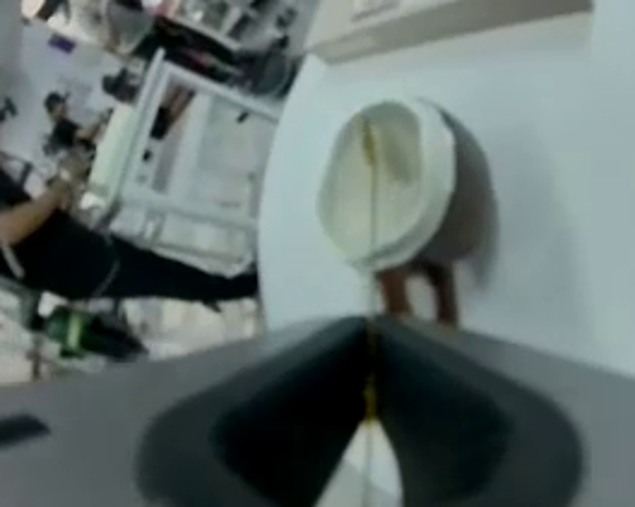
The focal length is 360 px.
Need the closer of point <133, 287> and point <556, 1> to the camera.
1: point <556, 1>
2: point <133, 287>
1
What distance separates point <248, 3> from the camera?
1: 9.5 feet
2: 19.4 feet
1
Which one's nearer, point <554, 118> or point <253, 179>?
1: point <253, 179>
2: point <554, 118>
2
Which sits further from the lens, point <104, 332> or point <607, 205>?
1: point <607, 205>
2: point <104, 332>
2
How far from point <556, 1> is point <554, 118>?
1: 0.2 feet
2: 0.3 feet
1
